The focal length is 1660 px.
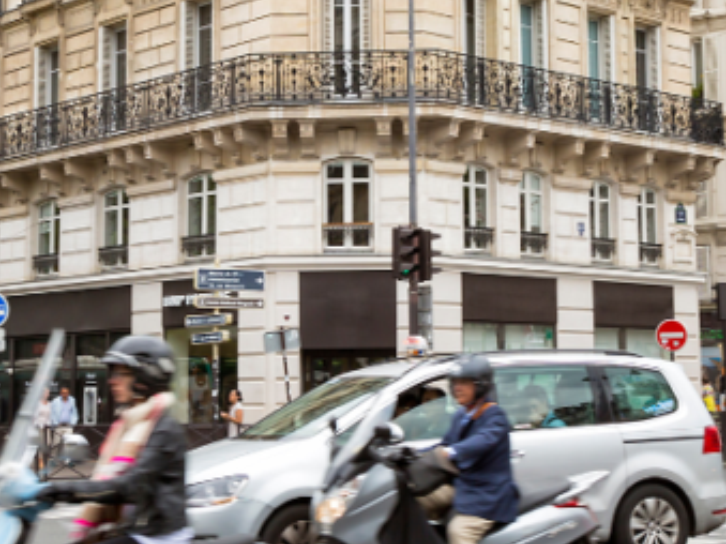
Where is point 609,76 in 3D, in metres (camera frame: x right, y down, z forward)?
(4.68, -3.72, 31.41)

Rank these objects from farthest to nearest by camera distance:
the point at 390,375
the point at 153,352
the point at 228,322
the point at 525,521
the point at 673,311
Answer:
the point at 673,311, the point at 228,322, the point at 390,375, the point at 525,521, the point at 153,352

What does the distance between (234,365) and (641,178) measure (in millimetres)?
8734

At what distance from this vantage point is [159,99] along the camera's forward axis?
30.2 metres

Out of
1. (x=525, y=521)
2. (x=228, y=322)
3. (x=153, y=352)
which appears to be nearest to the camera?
(x=153, y=352)

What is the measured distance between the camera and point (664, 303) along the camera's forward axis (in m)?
32.3

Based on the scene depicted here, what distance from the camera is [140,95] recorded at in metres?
30.6

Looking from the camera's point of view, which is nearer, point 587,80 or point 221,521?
point 221,521

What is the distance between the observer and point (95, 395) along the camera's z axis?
101 ft

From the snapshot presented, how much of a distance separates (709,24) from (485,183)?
16.9 metres

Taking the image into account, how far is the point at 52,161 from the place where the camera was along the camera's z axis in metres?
32.1

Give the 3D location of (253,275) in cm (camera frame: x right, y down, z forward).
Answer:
(-165, 4, 2523)

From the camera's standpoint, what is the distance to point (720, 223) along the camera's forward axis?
1696 inches

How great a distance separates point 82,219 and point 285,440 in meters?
21.8

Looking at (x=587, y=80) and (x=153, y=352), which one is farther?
(x=587, y=80)

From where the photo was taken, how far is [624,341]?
31.5 meters

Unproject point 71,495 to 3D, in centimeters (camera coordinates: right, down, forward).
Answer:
(-107, 82, 621)

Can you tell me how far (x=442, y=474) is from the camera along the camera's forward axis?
28.5 ft

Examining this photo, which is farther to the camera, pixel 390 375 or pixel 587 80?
pixel 587 80

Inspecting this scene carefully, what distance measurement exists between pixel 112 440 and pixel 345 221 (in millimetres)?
21757

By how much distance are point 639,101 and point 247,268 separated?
28.5 feet

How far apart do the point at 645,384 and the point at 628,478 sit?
73cm

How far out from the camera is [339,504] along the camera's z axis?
28.6ft
